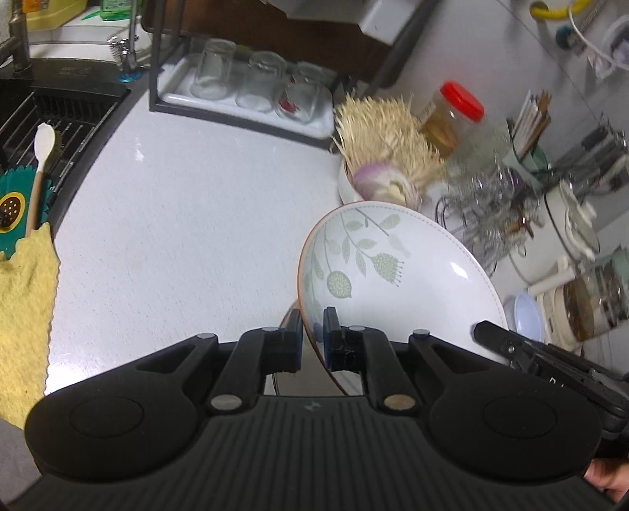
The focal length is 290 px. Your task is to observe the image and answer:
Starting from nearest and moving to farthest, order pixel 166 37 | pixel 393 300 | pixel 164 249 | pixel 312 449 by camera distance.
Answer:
pixel 312 449 → pixel 393 300 → pixel 164 249 → pixel 166 37

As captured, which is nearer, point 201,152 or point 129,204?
point 129,204

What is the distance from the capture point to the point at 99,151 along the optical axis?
28.7cm

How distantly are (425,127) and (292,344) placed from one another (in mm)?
494

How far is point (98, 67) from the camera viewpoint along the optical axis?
1.127 ft

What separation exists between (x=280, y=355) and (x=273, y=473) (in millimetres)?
60

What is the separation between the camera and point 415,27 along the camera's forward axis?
0.259m

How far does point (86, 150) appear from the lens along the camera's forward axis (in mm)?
280

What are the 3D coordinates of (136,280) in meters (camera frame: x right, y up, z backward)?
(-0.172, -0.033, -0.249)

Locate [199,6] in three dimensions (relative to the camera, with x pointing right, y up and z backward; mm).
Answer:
(-161, 338, -287)

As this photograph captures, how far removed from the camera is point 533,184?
0.495 metres

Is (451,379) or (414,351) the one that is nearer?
(451,379)

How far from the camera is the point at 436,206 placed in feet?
1.606

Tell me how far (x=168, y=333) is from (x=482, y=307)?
27.8 centimetres

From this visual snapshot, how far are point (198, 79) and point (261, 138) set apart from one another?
0.150m

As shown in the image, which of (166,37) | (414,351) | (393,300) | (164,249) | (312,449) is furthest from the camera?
(166,37)

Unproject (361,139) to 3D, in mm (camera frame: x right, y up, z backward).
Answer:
(57, 127, -331)

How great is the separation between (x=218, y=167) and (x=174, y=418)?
34.0 cm

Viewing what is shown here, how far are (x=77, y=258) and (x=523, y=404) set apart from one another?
1.125 ft

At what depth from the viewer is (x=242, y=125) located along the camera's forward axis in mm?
390

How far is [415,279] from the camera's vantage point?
0.769 ft

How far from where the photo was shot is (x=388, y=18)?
255 millimetres

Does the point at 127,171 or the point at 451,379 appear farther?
the point at 127,171
